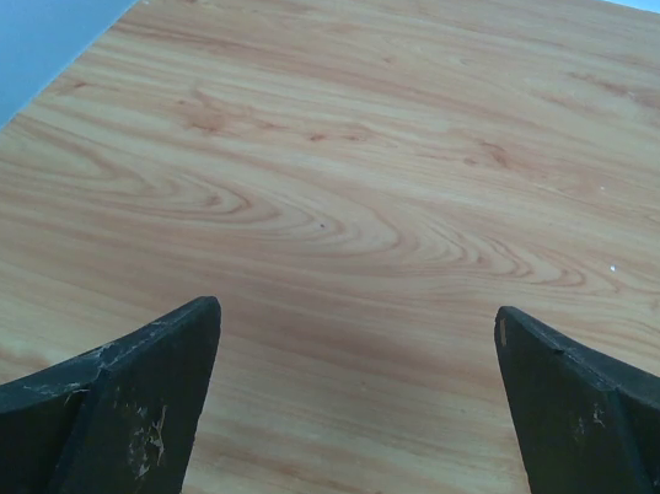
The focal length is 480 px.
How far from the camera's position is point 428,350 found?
0.728ft

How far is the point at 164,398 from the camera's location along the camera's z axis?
0.368 ft

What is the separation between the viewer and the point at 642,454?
69mm

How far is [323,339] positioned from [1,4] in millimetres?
289

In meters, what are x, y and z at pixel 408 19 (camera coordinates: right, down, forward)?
(0.064, -0.185, 0.388)

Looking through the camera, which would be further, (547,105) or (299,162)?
(547,105)

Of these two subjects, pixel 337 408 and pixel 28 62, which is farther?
pixel 28 62

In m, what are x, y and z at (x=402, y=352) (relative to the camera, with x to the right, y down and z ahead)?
(0.034, 0.049, 0.221)

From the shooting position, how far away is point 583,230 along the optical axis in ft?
0.878

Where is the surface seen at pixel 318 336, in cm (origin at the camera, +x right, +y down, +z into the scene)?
(-0.5, 4.2, 22.4)

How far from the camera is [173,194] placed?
10.63 inches

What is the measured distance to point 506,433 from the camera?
7.90 inches

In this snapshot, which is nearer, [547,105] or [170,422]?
[170,422]

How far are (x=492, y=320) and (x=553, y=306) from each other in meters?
0.035

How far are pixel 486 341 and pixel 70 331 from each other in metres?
0.192

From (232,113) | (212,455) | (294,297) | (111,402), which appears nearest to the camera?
(111,402)

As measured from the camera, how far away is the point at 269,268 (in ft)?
0.803

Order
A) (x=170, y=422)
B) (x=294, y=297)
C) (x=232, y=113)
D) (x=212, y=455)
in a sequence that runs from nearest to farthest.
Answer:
(x=170, y=422)
(x=212, y=455)
(x=294, y=297)
(x=232, y=113)

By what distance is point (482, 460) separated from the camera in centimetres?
19.4

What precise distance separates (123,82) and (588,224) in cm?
30.6

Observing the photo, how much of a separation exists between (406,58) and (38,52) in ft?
0.846

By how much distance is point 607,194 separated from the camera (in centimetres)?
28.5

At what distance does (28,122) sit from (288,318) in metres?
0.207
